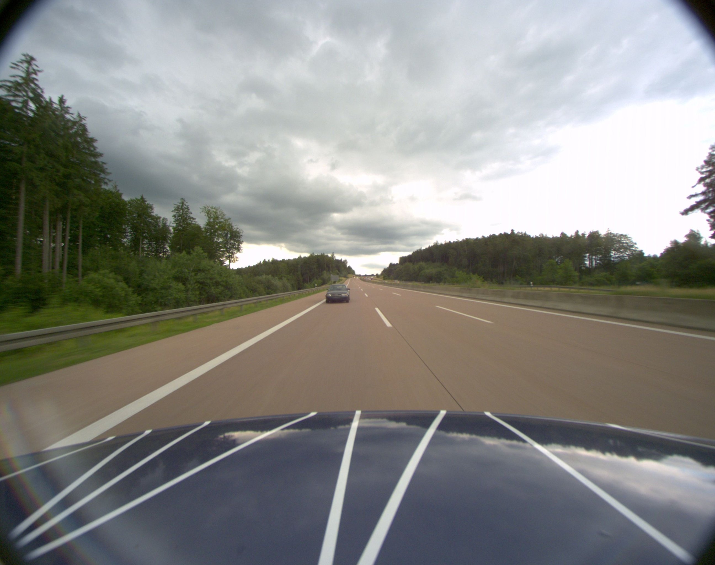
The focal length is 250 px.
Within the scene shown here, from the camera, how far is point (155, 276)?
49.7m

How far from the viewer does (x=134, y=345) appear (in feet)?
22.7

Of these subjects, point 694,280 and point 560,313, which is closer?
point 560,313

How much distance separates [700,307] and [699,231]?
2393 inches

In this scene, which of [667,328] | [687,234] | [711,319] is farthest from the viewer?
[687,234]

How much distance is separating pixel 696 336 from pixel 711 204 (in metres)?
80.6

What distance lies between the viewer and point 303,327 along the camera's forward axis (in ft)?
31.4

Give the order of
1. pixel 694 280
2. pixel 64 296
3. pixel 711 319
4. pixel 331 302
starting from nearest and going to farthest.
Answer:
pixel 711 319 → pixel 331 302 → pixel 64 296 → pixel 694 280

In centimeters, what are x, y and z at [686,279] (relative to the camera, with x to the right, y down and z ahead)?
(5478, -107, 4201)

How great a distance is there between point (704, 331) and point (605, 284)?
79.9 metres

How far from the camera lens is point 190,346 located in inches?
275

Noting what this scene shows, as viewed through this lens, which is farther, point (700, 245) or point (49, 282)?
point (700, 245)

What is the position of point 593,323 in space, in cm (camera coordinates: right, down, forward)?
(809, 132, 867)

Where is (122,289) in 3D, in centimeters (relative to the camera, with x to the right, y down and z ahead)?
(-3264, 58, 3463)

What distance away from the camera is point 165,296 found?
146 ft

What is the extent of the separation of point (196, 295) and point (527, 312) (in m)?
58.6

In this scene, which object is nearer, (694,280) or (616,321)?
(616,321)

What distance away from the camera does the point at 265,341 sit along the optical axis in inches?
287

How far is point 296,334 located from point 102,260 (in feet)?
226

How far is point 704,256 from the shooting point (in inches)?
1708

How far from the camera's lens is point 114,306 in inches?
1427

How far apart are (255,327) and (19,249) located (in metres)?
46.3

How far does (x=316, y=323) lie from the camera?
10.2m
